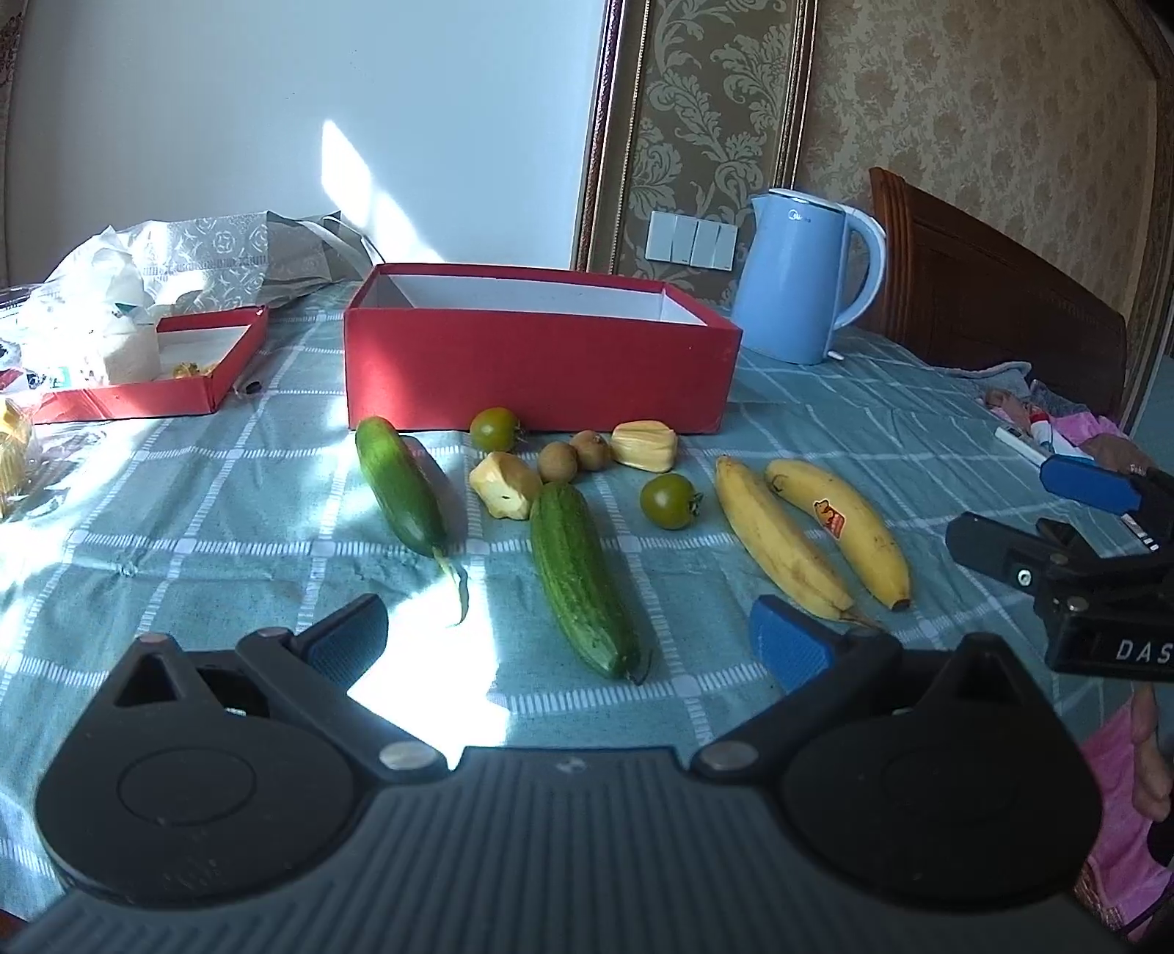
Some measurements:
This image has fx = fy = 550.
With x growing to the right, is centre_x minus the blue kettle's x greater than zero?
=> No.
If a tool sweeps the blue kettle leftward in the camera image, does the blue kettle get closer to the thick cucumber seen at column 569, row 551?
=> Yes.
A caption banner slides in from one edge of the photo. From which edge, bottom or top, must it come to cover the thick cucumber before the blue kettle?
=> Bottom.
If they were matching objects, which would take up fewer pixels in this wrist-camera shot, the blue kettle or the thick cucumber?
=> The blue kettle.
Suppose the picture is drawn on a screen starting at its bottom row. Which shows up first, the blue kettle or the thick cucumber?
=> The thick cucumber.
If the true camera distance of the blue kettle were mistakenly recorded as the distance of the thick cucumber, would the recorded value for the thick cucumber be too high or too low?
=> Too high.
